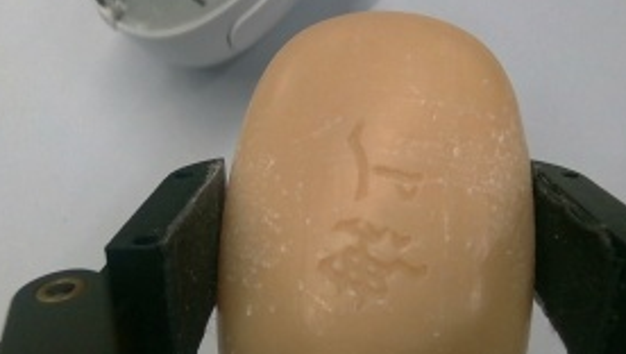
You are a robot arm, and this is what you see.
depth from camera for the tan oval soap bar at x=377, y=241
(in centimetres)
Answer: 7.3 centimeters
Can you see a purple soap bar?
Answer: no
